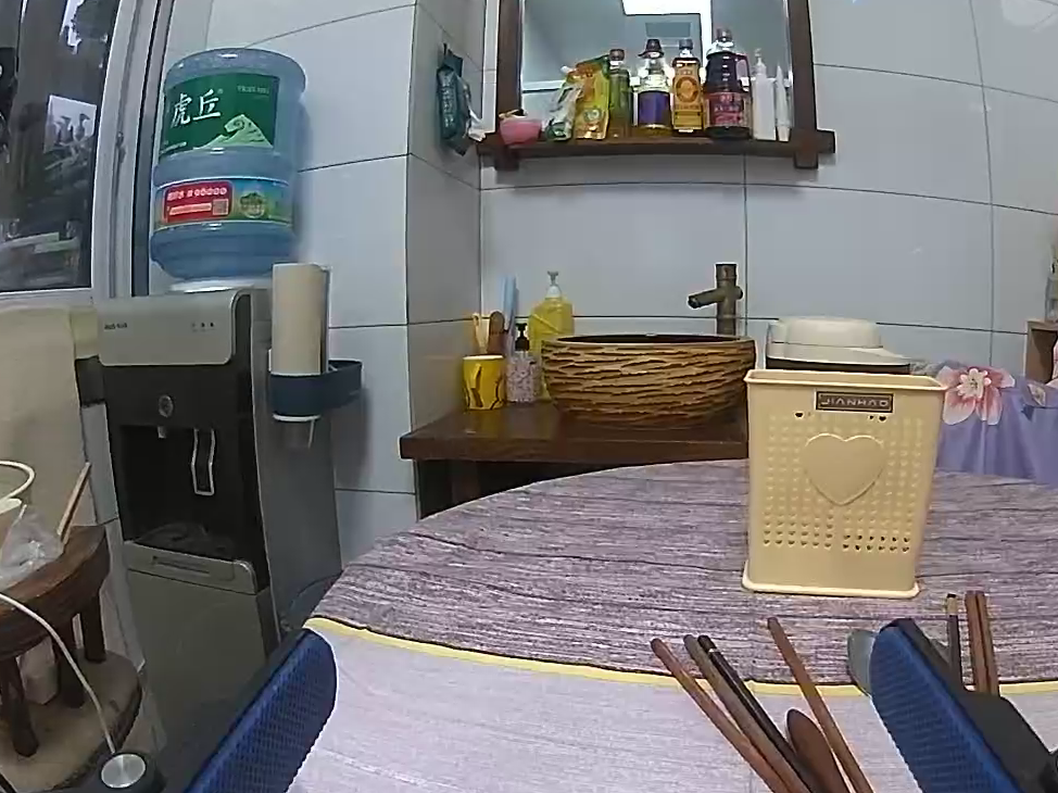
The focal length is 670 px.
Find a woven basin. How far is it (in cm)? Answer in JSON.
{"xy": [621, 379], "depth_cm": 103.9}
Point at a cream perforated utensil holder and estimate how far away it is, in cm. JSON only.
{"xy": [845, 448], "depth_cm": 42.9}
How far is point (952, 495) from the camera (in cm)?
65.9
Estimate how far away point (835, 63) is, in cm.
126.7
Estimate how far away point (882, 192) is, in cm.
131.6
